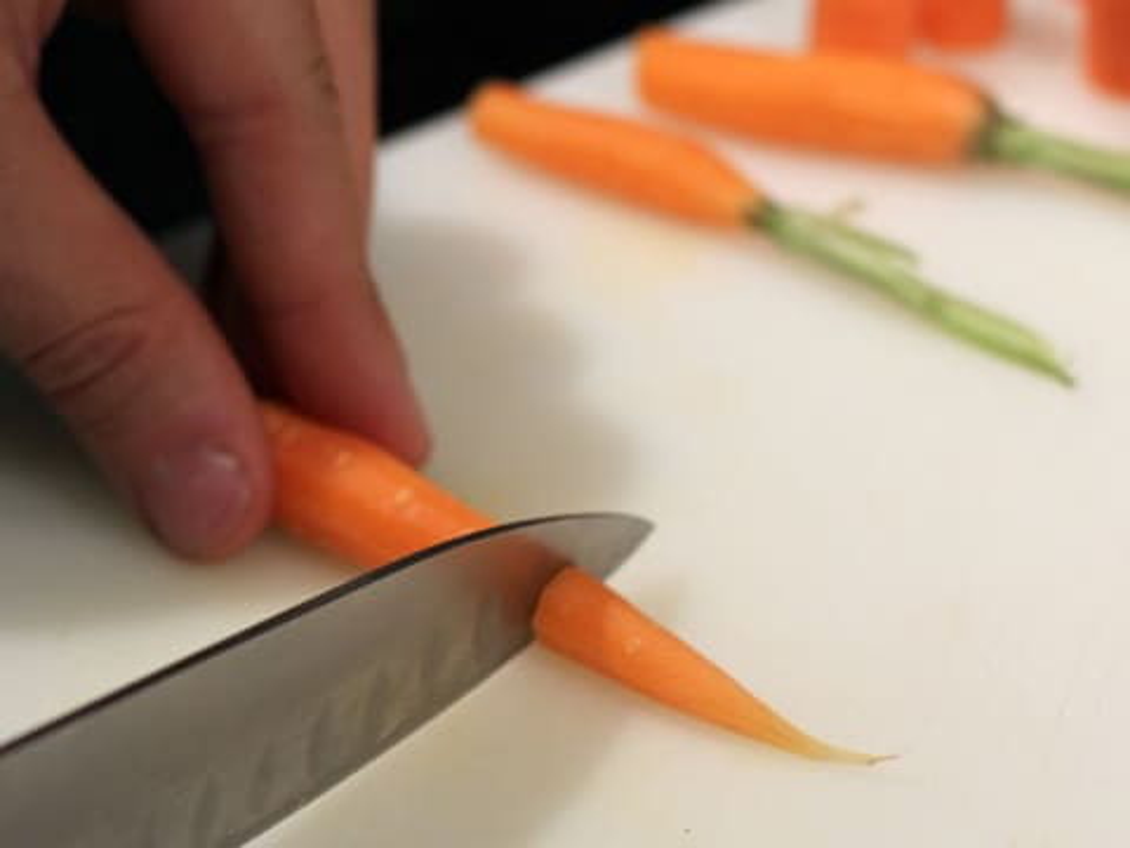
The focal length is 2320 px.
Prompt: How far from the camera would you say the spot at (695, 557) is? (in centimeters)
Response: Roughly 31.8 centimeters from the viewpoint.

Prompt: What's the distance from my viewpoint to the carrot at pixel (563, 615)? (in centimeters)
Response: Looks like 30.2 centimeters.

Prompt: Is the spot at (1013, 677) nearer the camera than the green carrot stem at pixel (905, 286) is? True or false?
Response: True

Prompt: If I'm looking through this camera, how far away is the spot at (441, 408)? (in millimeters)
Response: Looks like 352 millimeters.

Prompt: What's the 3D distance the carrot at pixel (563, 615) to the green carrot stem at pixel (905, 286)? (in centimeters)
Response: Estimated: 9.3 centimeters.

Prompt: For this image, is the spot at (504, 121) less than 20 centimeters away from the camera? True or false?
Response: False

